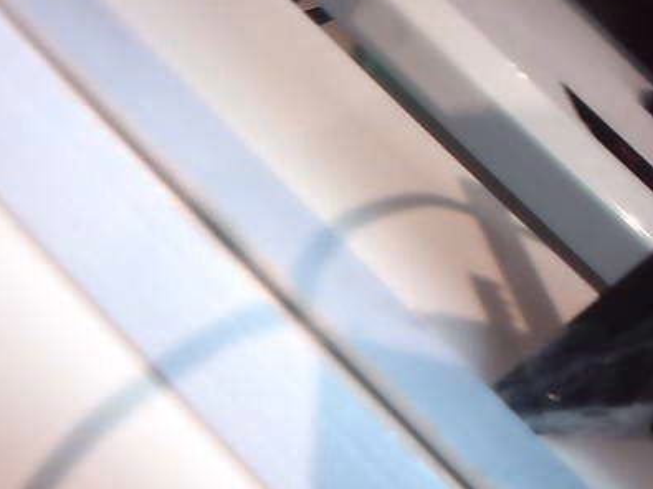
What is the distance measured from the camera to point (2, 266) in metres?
0.12

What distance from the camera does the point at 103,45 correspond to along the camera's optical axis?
118mm

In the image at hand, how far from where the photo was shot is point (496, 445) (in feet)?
0.32

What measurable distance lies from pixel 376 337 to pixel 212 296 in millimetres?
23

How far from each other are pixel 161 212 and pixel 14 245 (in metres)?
0.02

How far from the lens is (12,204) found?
0.11 meters

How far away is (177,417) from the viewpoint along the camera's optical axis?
10.5 cm

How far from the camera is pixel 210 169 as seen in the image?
0.11 metres

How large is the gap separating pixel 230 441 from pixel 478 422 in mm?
34

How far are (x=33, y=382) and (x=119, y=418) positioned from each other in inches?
0.56

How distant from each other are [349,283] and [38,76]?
54mm

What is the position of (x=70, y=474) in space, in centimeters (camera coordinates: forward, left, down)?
(10.8, 3.6, 3.3)

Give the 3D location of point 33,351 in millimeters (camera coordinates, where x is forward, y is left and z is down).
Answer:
(112, 42, 15)

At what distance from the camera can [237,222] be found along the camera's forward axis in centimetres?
10.8

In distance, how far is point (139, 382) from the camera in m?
0.11

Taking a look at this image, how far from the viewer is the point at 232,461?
103mm

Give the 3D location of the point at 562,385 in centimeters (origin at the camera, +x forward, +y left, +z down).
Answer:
(9.3, -3.0, 1.8)

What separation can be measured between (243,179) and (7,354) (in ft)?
0.14
